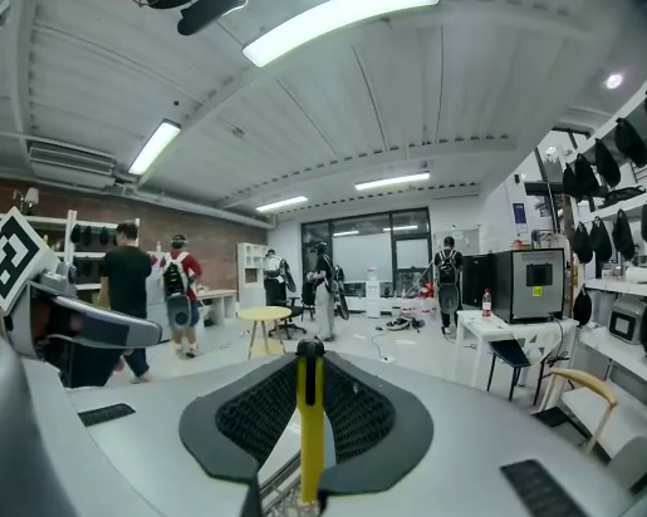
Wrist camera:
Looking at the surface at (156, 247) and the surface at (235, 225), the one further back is the surface at (235, 225).
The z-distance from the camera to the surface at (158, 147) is 1.4 m.
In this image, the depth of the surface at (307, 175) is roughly 3.0 m.
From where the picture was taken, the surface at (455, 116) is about 1.7 m away.
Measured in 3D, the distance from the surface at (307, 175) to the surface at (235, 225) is 2.4 m.
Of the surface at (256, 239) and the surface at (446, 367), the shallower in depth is the surface at (446, 367).
